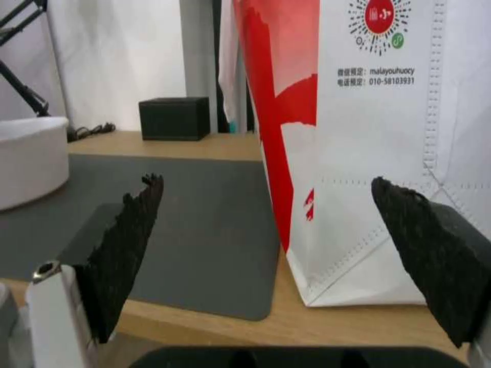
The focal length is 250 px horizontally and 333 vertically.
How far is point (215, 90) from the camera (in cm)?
112.0
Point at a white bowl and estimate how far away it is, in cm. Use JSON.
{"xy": [33, 143], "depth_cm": 42.4}
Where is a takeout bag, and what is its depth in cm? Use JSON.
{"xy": [371, 88], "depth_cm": 21.1}
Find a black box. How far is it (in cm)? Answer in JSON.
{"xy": [168, 119], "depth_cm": 79.4}
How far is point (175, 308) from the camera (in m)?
0.272
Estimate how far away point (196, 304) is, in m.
0.276
